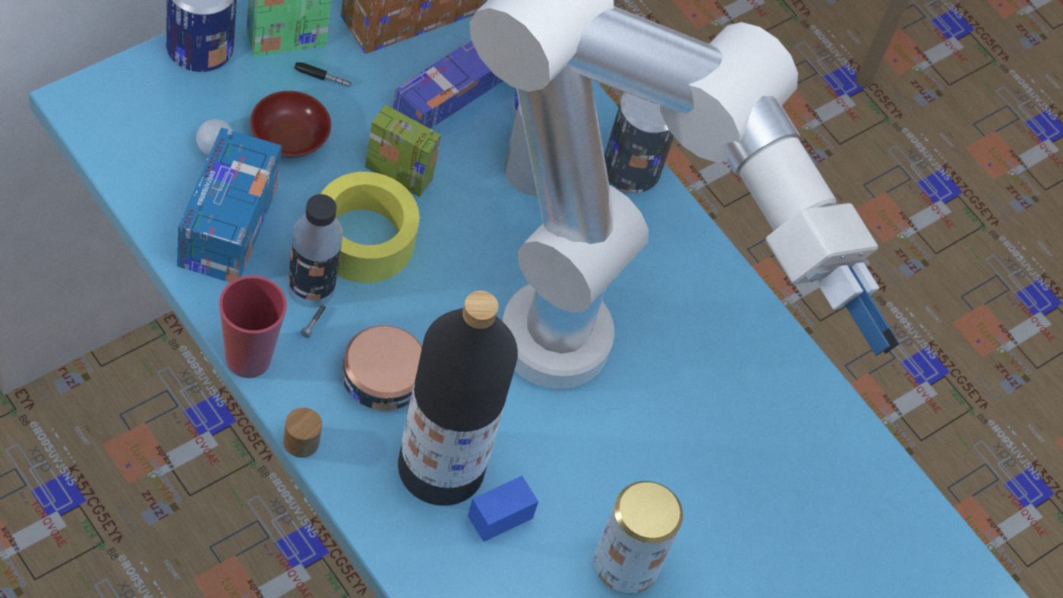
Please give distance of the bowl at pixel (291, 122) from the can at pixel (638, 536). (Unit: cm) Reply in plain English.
Approximately 64 centimetres.
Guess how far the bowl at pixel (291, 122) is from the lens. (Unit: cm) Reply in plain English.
248 centimetres.
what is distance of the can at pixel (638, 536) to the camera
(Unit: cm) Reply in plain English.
About 215 centimetres from the camera.
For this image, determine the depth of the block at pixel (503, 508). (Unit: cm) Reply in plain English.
It's about 224 centimetres away.
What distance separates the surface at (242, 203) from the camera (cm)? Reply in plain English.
I'd estimate 233 centimetres.
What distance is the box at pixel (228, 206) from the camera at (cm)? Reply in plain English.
Roughly 233 centimetres from the viewpoint.
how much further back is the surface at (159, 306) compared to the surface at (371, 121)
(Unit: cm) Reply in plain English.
The gap is 77 centimetres.
